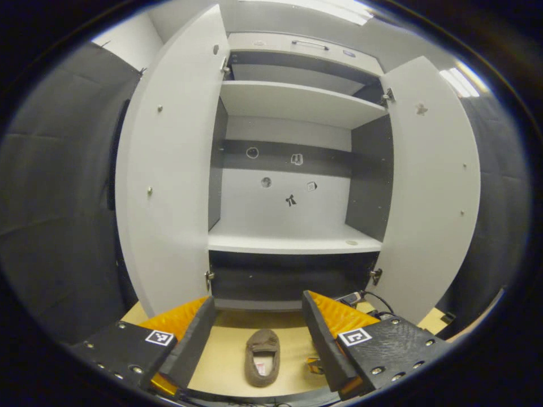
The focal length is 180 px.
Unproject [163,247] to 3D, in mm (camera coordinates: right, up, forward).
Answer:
(-128, -60, 183)

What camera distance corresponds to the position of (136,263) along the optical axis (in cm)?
12.4

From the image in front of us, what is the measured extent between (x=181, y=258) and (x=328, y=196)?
1.812 ft

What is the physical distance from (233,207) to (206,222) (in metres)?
0.25

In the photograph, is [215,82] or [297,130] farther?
[297,130]

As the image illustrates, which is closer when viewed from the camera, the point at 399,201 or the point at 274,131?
the point at 399,201

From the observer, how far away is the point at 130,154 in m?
0.11

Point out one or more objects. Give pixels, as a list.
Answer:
- pale wall (132,42)

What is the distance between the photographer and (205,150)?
0.33 m

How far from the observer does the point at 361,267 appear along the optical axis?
0.53m

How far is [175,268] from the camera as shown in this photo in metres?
0.21

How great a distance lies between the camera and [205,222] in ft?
1.17

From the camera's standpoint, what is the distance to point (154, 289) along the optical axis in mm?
150

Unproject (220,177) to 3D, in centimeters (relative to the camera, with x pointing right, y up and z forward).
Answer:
(-16.5, 9.7, 57.2)

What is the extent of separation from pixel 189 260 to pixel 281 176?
0.45 meters

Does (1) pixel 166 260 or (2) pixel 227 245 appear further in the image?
(2) pixel 227 245

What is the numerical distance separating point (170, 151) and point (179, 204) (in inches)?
3.43

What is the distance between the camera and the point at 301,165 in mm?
622
